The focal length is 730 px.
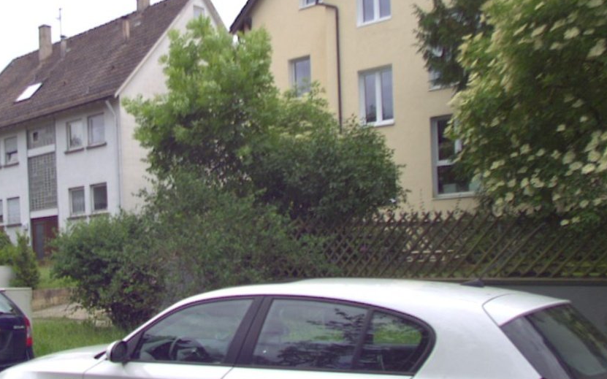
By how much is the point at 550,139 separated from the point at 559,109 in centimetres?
180

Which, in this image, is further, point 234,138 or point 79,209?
point 79,209

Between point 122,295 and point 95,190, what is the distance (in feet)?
63.4

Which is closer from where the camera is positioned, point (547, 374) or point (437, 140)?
point (547, 374)

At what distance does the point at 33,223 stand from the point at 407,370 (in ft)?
102

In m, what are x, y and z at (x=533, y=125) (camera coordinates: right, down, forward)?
(2.87, -0.77, 10.47)

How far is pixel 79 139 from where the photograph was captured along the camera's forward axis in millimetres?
30145

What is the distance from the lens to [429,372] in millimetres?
3425

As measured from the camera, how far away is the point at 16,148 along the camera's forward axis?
107 ft

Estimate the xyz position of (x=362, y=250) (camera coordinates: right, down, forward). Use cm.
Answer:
(91, 97, 1226)

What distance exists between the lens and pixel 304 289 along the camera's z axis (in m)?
12.6

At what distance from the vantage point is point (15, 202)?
106ft

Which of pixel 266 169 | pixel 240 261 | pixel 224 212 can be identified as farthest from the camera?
pixel 224 212

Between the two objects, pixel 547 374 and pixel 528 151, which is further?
pixel 528 151

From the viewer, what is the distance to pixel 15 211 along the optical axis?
32.3m

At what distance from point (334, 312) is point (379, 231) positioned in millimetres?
1757

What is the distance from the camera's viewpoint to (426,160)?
21856mm

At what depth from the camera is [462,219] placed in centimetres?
2133

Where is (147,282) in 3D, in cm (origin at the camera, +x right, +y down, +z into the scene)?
(-225, 131, 1044)

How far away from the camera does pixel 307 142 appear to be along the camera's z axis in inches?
672

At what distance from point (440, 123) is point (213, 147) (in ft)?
32.5

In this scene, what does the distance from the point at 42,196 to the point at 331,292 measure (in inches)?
888

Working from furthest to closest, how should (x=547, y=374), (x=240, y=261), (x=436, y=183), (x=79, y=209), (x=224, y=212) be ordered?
(x=79, y=209)
(x=436, y=183)
(x=224, y=212)
(x=240, y=261)
(x=547, y=374)
